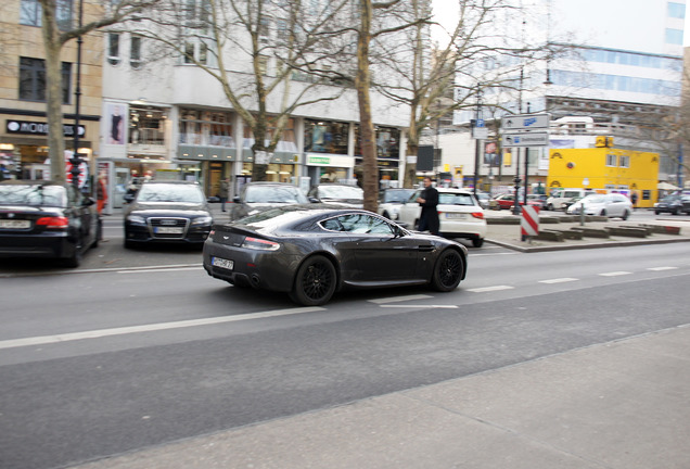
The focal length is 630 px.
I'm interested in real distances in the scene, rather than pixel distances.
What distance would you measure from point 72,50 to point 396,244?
30.5 metres

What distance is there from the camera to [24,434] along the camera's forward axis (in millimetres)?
3828

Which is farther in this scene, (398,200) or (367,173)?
(398,200)

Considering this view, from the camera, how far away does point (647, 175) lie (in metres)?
70.0

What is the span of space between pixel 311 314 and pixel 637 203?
68275mm

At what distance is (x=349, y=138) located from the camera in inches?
1895

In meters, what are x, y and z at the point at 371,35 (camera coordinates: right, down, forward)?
(0.80, -6.00, 18.95)

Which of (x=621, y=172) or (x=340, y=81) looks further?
(x=621, y=172)

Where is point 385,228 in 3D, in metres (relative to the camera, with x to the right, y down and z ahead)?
(0.60, -0.09, 9.24)

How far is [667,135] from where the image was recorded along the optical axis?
70.5m

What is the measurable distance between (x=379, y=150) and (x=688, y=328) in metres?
43.6

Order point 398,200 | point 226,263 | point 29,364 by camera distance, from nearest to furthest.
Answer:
point 29,364 < point 226,263 < point 398,200

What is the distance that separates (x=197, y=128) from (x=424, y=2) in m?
19.0

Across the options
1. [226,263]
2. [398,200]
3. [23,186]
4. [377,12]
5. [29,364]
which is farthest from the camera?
[377,12]

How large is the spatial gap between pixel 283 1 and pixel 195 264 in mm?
19515

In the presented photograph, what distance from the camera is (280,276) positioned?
7867mm

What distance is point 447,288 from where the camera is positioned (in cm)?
998

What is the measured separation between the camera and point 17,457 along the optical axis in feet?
11.6

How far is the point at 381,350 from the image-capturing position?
20.4 feet

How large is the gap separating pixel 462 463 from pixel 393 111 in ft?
160

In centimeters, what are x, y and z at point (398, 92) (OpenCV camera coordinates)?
(438, -1153, 5122)

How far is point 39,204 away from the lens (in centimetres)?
1067

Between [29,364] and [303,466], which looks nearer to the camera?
[303,466]
